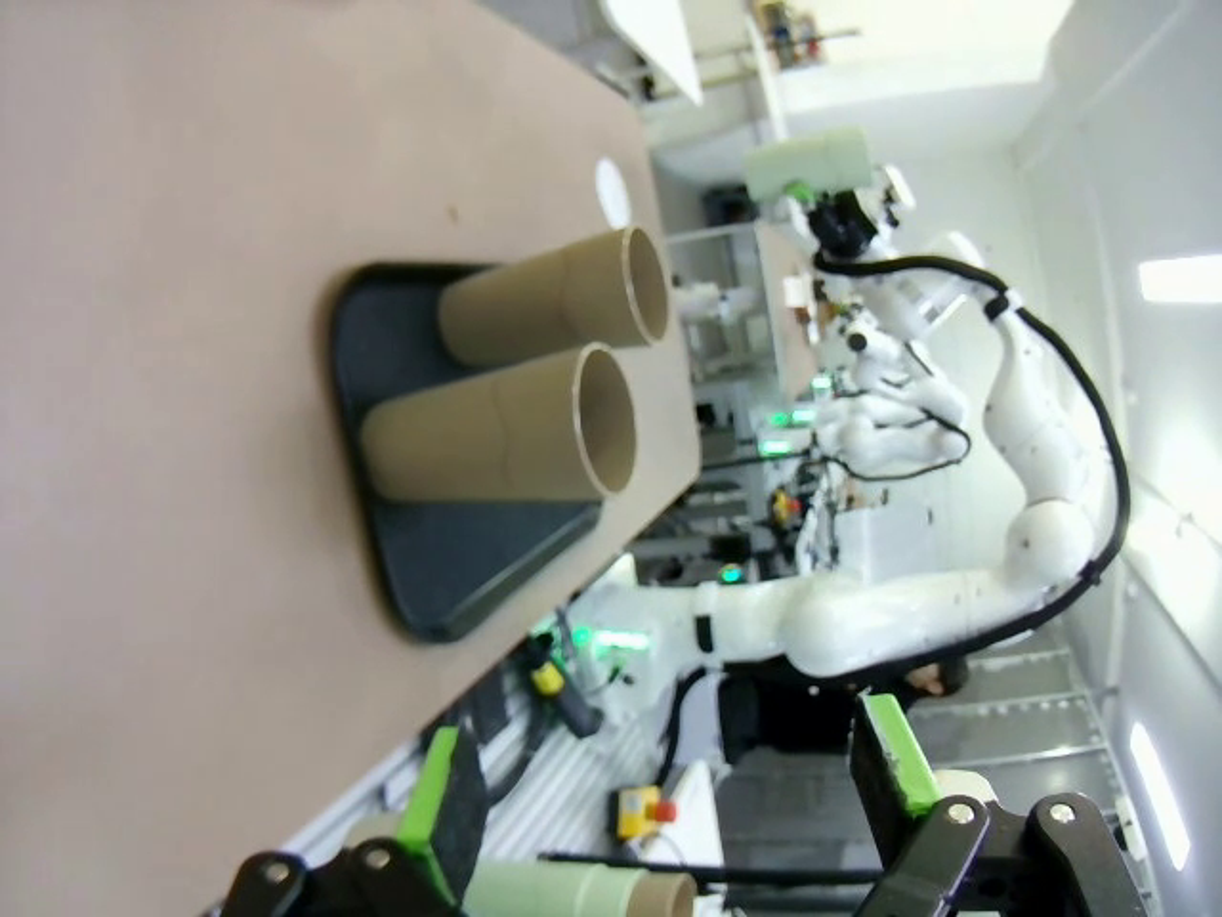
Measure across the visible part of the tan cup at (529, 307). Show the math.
Actual span ≈ 17.2 cm
Edge pixels: (439, 325), (666, 280)
Span in the image = √((666 - 439)² + (325 - 280)²) = 231 px
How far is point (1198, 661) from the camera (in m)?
2.480
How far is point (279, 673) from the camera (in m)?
0.341
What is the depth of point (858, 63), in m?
3.411
